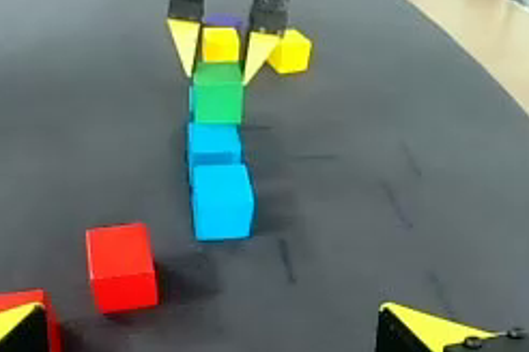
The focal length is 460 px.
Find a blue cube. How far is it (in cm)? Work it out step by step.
Position in the image: (222, 189)
Edge pixels: (222, 166), (222, 239)
Size in the image = 239 - 166 = 73 px
Physical size ≈ 4.0 cm
Distance = focal length * physical size / size in the image = 460 * 4.0 / 73 = 25.2 cm
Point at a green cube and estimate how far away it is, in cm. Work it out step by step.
Position in the image: (218, 82)
Edge pixels: (217, 65), (217, 123)
Size in the image = 123 - 65 = 58 px
Physical size ≈ 3.6 cm
Distance = focal length * physical size / size in the image = 460 * 3.6 / 58 = 28.6 cm
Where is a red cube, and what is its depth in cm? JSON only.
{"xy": [121, 273], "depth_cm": 19.4}
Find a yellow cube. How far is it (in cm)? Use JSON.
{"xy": [289, 59], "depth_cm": 40.4}
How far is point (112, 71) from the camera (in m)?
0.395
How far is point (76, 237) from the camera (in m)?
0.246
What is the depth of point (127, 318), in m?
0.207
